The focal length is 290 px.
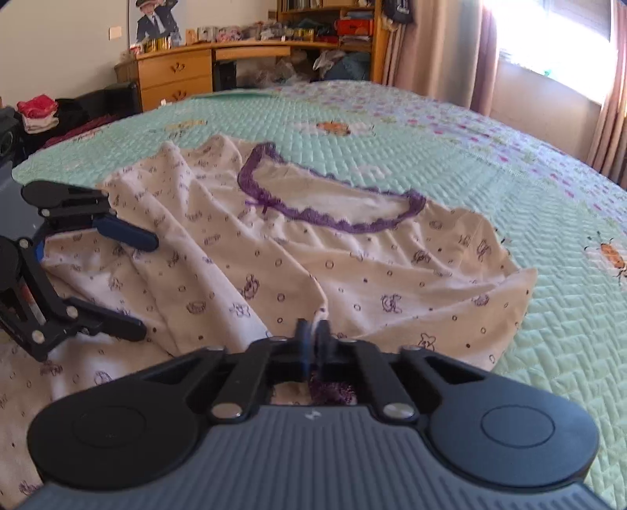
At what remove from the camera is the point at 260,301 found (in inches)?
7.18

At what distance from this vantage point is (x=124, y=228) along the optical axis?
0.197m

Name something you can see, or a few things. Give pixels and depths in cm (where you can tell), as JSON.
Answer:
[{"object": "nightshirt", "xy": [352, 267], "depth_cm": 21.0}, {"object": "wooden desk", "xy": [188, 74], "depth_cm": 120.3}, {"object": "purple lace sleeve cuff", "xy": [333, 390]}]

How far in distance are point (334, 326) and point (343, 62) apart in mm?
2224

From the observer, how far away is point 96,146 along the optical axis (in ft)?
1.524

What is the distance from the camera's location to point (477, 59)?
140.0cm

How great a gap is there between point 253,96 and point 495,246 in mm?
796

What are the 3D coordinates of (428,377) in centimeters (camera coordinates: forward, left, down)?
(6.5, -2.9, 3.1)

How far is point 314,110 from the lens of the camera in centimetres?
67.4

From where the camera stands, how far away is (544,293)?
8.06 inches

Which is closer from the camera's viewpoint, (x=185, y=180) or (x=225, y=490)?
(x=225, y=490)

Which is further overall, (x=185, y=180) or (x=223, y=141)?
(x=223, y=141)

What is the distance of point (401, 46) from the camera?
1.659 metres

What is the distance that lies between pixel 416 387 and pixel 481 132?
3.028 ft

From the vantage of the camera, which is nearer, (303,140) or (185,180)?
(185,180)

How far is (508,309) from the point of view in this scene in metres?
0.163

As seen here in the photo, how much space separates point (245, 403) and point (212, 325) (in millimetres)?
115

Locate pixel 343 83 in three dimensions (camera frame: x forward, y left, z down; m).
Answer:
(1.173, -0.133, -0.795)
